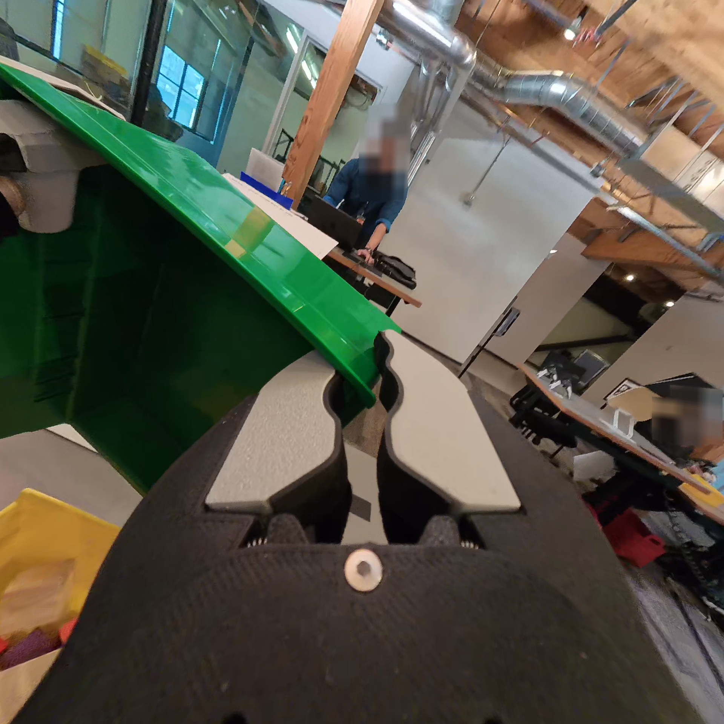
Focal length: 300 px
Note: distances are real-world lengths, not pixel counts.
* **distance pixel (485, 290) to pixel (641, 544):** 10.9 feet.
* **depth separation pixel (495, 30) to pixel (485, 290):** 5.2 feet.
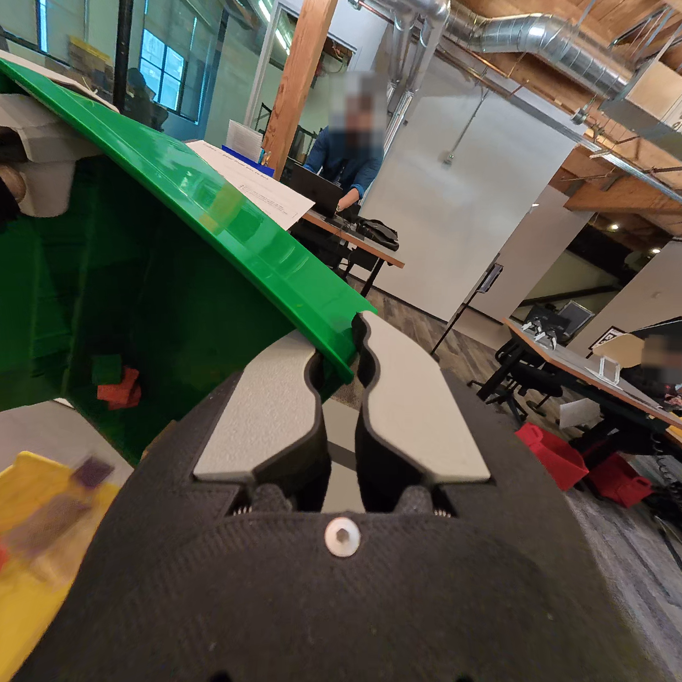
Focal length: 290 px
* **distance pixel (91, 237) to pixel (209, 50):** 17.2 feet.
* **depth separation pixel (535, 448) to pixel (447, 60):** 3.7 feet.
